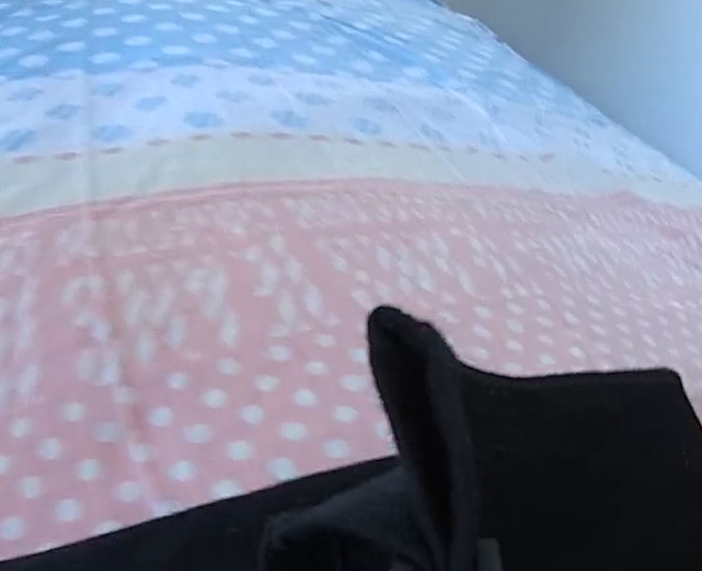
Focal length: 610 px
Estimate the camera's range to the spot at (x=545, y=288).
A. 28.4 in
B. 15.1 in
B
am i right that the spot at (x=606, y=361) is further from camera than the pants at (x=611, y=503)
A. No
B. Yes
B
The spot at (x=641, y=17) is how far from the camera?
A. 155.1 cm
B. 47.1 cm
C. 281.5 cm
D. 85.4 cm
A
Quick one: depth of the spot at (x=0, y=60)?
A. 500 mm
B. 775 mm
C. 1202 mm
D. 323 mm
A
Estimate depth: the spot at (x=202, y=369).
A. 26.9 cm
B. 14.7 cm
A
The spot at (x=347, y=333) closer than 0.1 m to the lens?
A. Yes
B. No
B
